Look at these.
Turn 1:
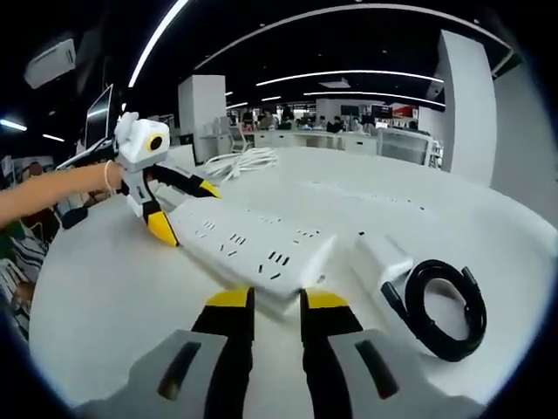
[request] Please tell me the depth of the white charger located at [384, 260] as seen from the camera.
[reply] 0.12 m
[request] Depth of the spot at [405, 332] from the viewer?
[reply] 0.09 m
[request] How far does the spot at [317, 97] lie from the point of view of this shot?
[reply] 4.63 m
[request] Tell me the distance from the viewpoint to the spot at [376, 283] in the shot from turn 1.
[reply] 0.12 m
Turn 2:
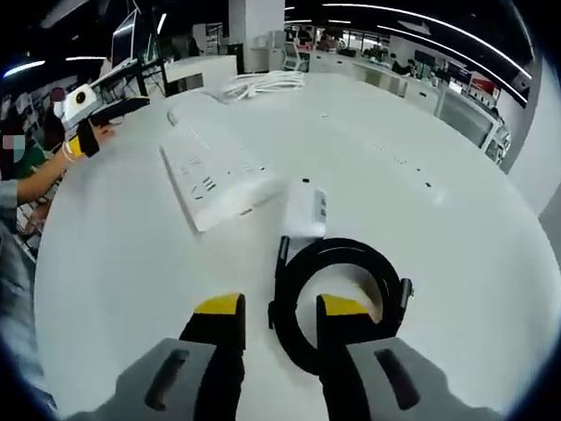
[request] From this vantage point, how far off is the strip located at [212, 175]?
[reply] 0.17 m
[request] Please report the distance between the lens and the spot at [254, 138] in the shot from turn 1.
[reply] 2.92 m
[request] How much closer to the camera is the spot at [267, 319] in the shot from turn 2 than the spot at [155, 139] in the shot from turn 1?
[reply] 0.08 m
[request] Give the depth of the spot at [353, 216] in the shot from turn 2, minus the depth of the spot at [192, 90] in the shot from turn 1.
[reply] -3.29 m
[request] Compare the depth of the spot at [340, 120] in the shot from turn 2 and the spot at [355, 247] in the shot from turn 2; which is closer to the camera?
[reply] the spot at [355, 247] in the shot from turn 2
